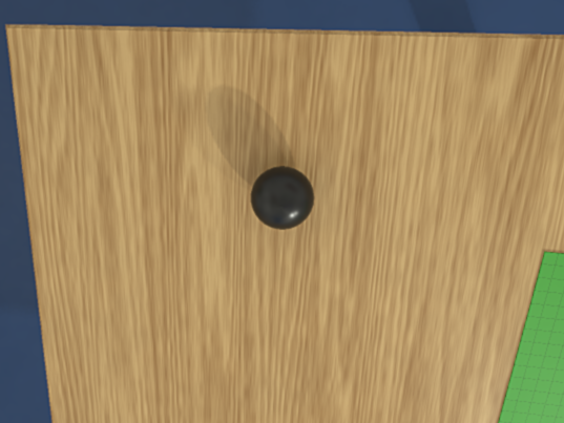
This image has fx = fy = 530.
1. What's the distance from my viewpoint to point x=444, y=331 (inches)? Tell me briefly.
The range from the camera to point x=444, y=331 is 15.2 inches.
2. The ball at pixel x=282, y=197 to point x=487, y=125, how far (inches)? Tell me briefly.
Straight-line distance, the ball at pixel x=282, y=197 to point x=487, y=125: 5.3 inches.
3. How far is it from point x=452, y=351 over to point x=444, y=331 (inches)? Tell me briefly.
The distance from point x=452, y=351 to point x=444, y=331 is 0.7 inches.
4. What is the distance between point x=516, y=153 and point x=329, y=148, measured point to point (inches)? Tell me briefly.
The straight-line distance between point x=516, y=153 and point x=329, y=148 is 4.5 inches.
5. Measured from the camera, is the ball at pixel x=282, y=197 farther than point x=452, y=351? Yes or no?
no
